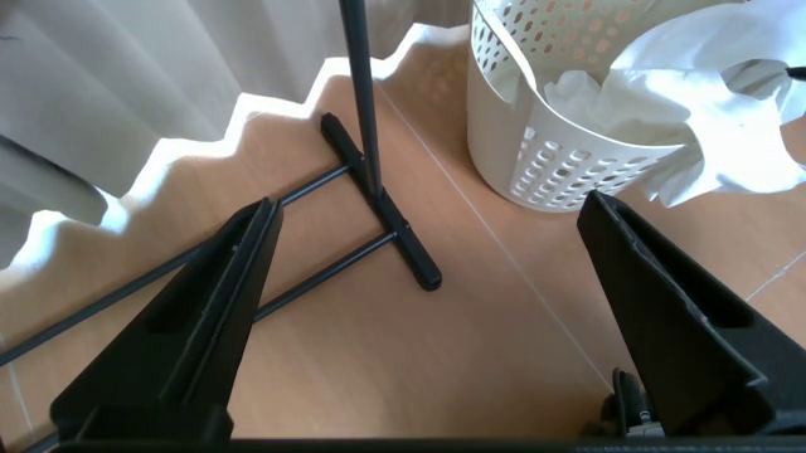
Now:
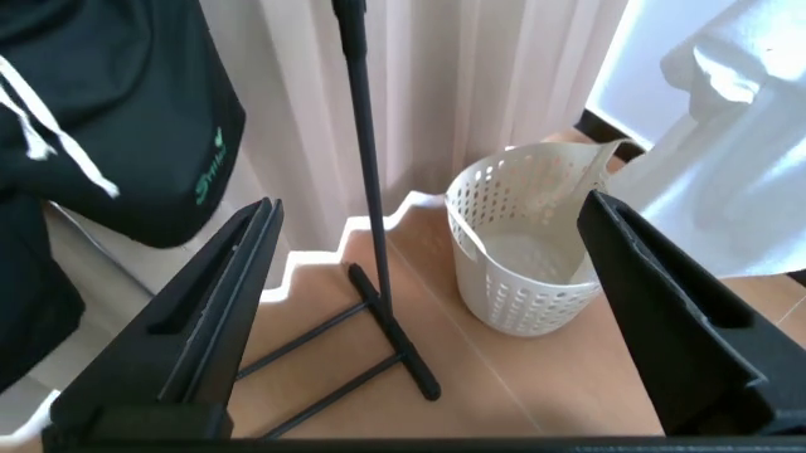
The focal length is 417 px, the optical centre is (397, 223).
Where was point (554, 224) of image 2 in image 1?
[608, 61]
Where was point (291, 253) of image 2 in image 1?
[243, 96]
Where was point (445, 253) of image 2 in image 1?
[450, 101]
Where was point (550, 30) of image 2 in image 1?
out of view
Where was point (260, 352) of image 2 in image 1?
[207, 229]
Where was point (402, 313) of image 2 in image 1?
[392, 180]
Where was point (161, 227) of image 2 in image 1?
out of view
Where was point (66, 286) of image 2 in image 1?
out of view
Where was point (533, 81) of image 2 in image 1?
out of view
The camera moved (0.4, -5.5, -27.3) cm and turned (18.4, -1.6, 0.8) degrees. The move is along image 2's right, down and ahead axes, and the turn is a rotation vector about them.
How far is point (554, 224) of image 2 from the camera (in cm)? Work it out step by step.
In image 1: (608, 61)
Lens distortion: small
Corrected for the turn = (608, 61) rotated by (-18.4, 1.6, -0.8) degrees = (607, 198)
Disparity in x = 607 - 554 = 53 px
Pixels from centre = 607 - 397 = 210 px
Depth = (focal length * move right - pixels from centre * move ahead) / disparity = (417 * 0.4 - 210 * (-27.3)) / 53 = (166.8 - (-5733)) / 53 = 5899.8 / 53 = 111.3 cm
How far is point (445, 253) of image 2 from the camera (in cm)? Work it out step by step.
In image 1: (450, 101)
Lens distortion: small
Corrected for the turn = (450, 101) rotated by (-18.4, 1.6, -0.8) degrees = (459, 237)
Disparity in y = 237 - 253 = -16 px
Pixels from centre = 237 - 223 = 14 px
Depth = (focal length * move down - pixels from centre * move ahead) / disparity = (417 * (-5.5) - 14 * (-27.3)) / (-16) = (-2293.5 - (-382.2)) / (-16) = -1911.3 / (-16) = 119.5 cm
